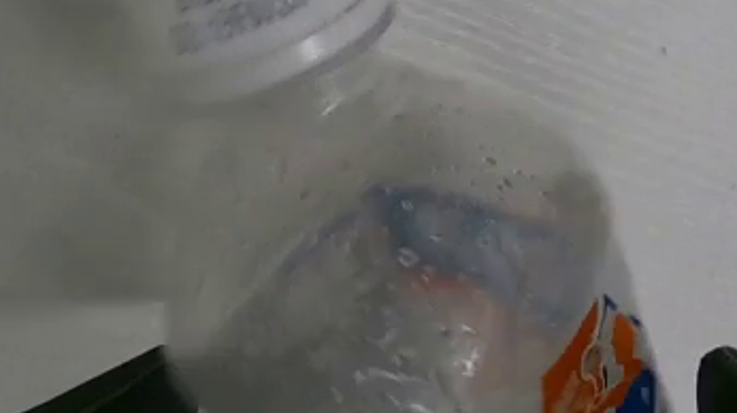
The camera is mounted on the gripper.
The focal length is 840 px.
my fingertips and the bottle @ (x=407, y=335), less than 61 millimeters apart? (yes/no)
=> yes
